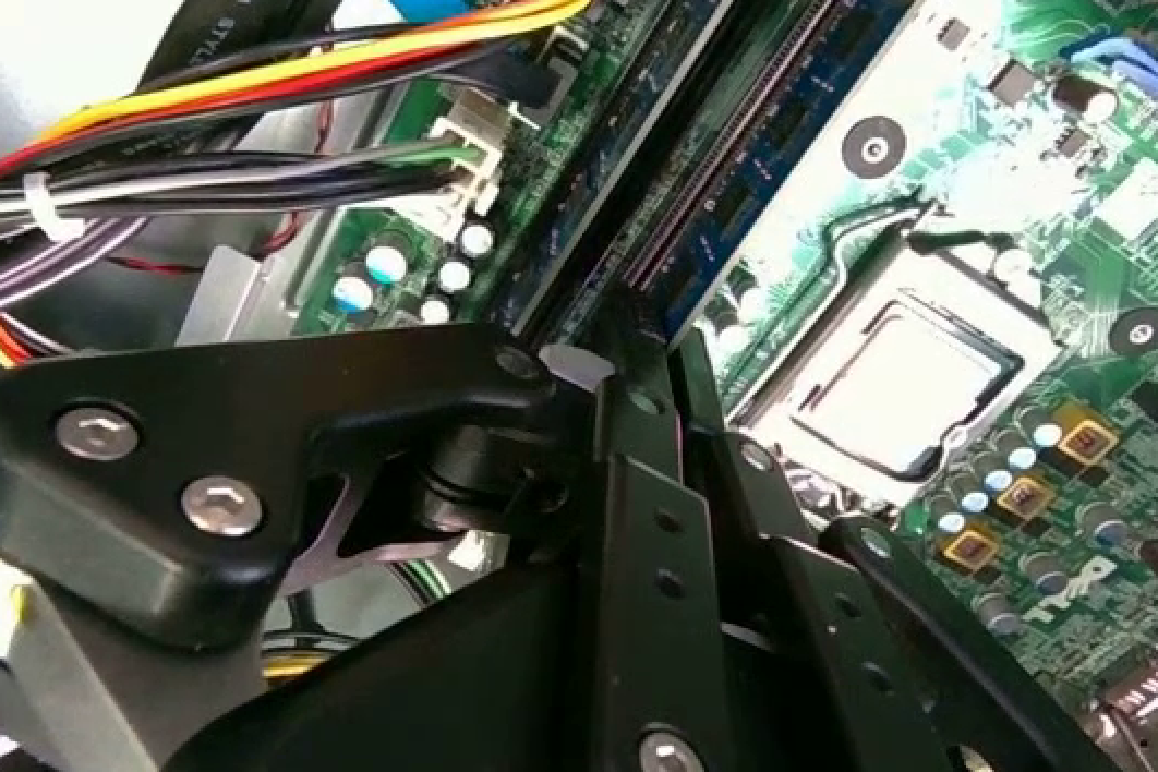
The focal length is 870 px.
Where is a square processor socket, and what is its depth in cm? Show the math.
Position in the image: (923, 350)
Edges: (822, 474), (986, 278)
Apparent span = √((986 - 822)² + (474 - 278)²) = 256 px
Actual span ≈ 5.4 cm
Depth = focal length · actual span / apparent span = 870 · 5.4 / 256 = 18.4 cm
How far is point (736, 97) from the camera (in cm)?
15.4
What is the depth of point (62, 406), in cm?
7.5
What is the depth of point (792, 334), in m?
0.182
